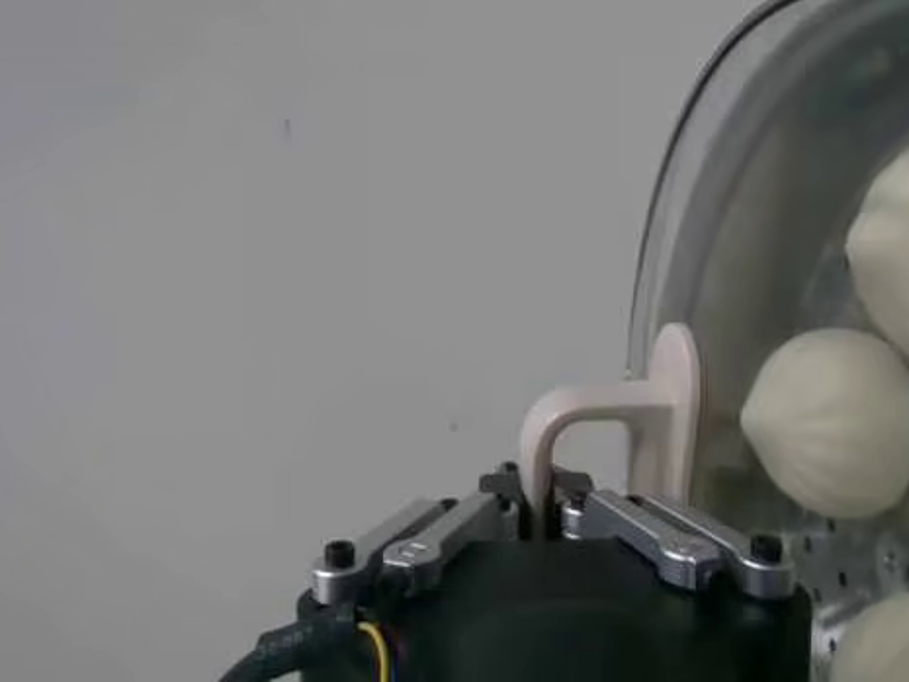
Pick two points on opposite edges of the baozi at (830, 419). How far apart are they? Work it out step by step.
Actual span ≈ 7.4 cm
Endpoints: (830, 329), (830, 514)
Span in the image = 514 − 329 = 185 px
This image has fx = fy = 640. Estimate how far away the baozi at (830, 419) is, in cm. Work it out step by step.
Distance from the camera = focal length × actual span / span in the image = 640 × 7.4 / 185 = 25.6 cm
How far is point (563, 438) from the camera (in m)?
0.530
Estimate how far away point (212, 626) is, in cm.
53.0
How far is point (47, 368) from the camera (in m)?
0.497
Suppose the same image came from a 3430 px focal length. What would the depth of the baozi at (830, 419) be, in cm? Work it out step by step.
Distance from the camera = focal length × actual span / span in the image = 3430 × 7.4 / 185 = 137.2 cm
